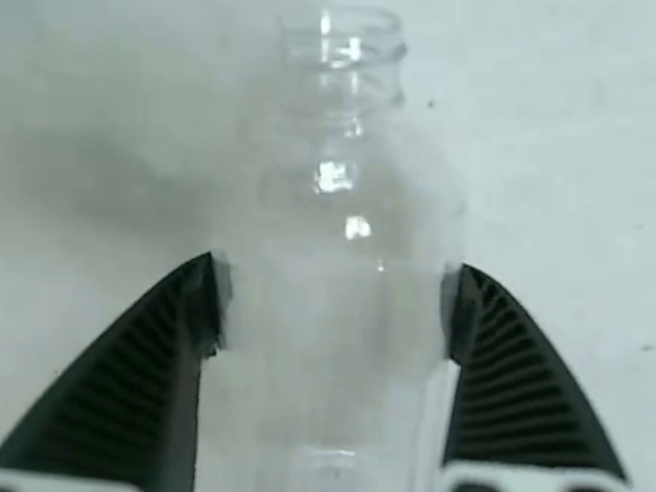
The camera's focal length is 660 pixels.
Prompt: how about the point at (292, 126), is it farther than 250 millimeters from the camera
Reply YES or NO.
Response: NO

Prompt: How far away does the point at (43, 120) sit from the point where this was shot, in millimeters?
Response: 123 millimeters

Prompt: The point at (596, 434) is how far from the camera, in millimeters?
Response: 90 millimeters

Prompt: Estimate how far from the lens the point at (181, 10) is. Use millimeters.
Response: 112 millimeters

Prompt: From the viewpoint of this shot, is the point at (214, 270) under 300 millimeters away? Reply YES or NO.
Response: YES

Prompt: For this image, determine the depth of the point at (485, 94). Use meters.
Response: 0.117 meters

